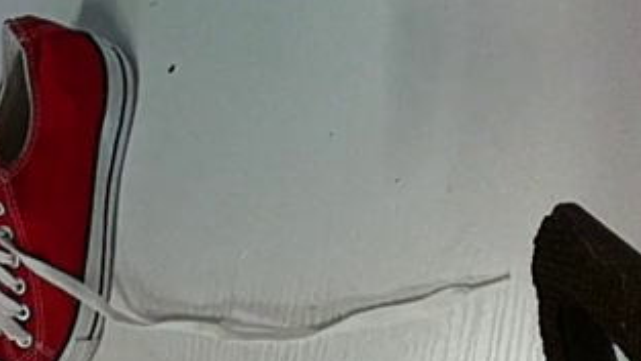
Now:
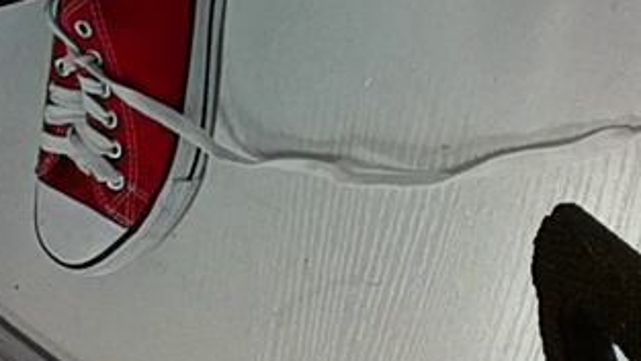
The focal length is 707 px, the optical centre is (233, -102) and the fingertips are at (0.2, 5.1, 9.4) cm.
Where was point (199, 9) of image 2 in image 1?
[97, 193]
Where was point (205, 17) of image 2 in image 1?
[102, 200]
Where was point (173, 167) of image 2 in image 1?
[75, 328]
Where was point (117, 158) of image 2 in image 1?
[25, 320]
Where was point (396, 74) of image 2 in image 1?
[268, 248]
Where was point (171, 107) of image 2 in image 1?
[73, 276]
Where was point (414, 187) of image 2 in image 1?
[288, 342]
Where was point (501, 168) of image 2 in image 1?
[361, 323]
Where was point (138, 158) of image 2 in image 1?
[44, 320]
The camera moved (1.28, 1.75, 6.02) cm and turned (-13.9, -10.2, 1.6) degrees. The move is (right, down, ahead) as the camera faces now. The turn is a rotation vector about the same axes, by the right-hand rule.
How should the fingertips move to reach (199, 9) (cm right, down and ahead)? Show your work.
In image 1: (97, 193)
Lens distortion: too large to triangulate
Depth ≈ 33.4 cm
Right of the camera = (x - centre x) · depth / focal length = (199 - 233) · 33.4 / 707 = -1.6 cm
Down from the camera = (y - centre y) · depth / focal length = (9 - (-102)) · 33.4 / 707 = 5.2 cm
Offset = (right, down, depth) - fingertips = (-1.6, 5.2, 33.4) - (0.2, 5.1, 9.4) = (-1.8, 0.1, 24.0) cm
Between the fingers? no
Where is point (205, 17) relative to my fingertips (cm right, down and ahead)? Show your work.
In image 1: (102, 200)
Lens distortion: too large to triangulate
Depth ≈ 33.8 cm
Right of the camera = (x - centre x) · depth / focal length = (205 - 233) · 33.8 / 707 = -1.3 cm
Down from the camera = (y - centre y) · depth / focal length = (17 - (-102)) · 33.8 / 707 = 5.7 cm
Offset = (right, down, depth) - fingertips = (-1.3, 5.7, 33.8) - (0.2, 5.1, 9.4) = (-1.5, 0.6, 24.4) cm
Between the fingers? no
